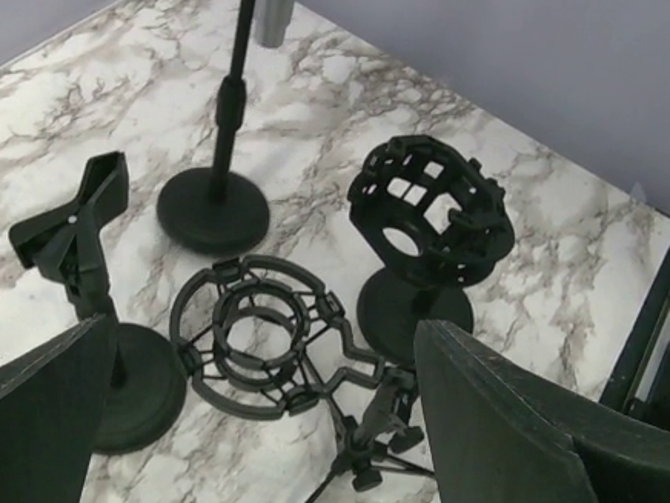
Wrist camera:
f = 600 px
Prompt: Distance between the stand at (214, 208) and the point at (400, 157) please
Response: Approximately 10.0 inches

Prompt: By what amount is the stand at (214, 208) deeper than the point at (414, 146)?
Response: Approximately 7.1 inches

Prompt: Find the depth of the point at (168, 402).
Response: Approximately 18.6 inches

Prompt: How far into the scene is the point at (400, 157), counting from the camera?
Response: Approximately 14.7 inches

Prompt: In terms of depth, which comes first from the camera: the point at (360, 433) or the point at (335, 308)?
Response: The point at (335, 308)

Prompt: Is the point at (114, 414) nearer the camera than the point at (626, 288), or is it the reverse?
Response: The point at (114, 414)

